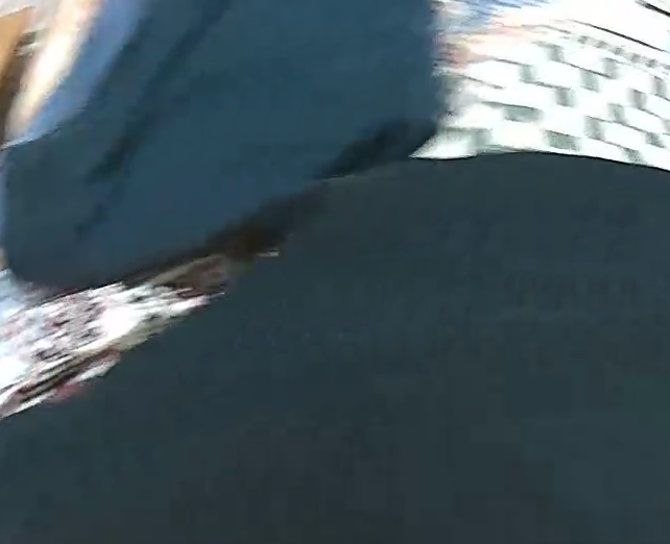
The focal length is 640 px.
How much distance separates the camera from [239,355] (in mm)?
190

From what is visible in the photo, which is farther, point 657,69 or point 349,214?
point 657,69

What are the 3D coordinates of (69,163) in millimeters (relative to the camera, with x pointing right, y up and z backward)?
(-150, 66, -338)

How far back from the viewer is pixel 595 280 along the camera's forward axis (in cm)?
17.2

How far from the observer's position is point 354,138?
0.29 m

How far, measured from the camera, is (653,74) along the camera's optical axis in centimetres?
29.4

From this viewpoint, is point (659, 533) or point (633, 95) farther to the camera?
point (633, 95)

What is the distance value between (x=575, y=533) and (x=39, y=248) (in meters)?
0.30

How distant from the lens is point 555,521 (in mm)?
124

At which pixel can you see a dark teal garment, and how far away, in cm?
(232,88), 36.6 cm

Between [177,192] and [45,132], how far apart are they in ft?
0.37

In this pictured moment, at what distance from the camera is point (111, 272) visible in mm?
313

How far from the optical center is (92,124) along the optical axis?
353 mm

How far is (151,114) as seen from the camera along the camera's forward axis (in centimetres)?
35.9

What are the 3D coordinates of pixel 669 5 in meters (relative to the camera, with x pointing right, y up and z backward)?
(0.192, 0.177, -0.337)

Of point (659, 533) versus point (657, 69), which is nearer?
point (659, 533)

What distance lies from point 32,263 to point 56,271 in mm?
18

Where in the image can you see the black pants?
(524, 390)

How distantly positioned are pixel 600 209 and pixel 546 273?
35 millimetres
